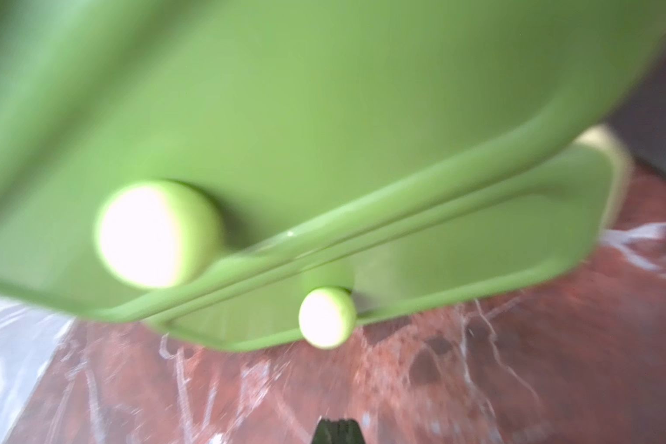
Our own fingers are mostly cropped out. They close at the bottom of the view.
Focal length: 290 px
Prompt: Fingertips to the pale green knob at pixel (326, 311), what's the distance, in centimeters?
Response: 4.0 centimeters

